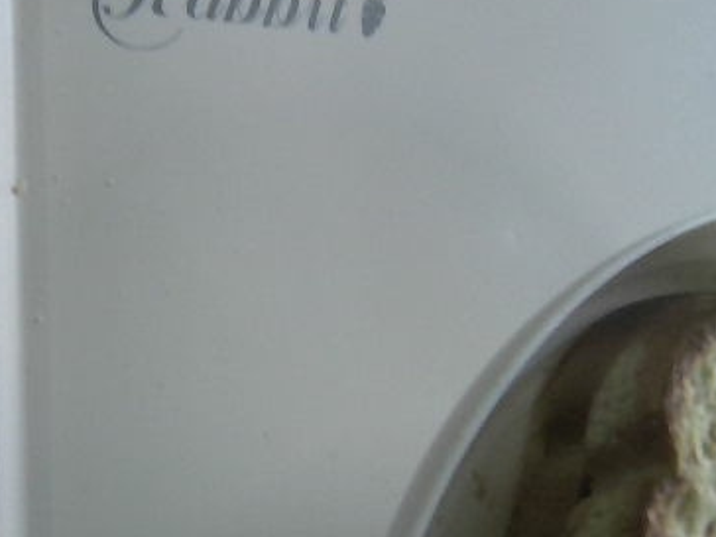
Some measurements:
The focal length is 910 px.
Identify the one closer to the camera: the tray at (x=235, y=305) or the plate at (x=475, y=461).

The plate.

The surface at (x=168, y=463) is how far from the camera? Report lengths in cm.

23.2 centimetres.

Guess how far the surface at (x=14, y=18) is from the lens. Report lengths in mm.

232 millimetres.

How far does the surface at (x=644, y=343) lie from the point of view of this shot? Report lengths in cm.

17.5 centimetres.

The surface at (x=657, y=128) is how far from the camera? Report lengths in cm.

31.6 centimetres.

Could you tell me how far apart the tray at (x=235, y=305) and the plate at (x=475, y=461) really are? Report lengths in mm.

91 millimetres.

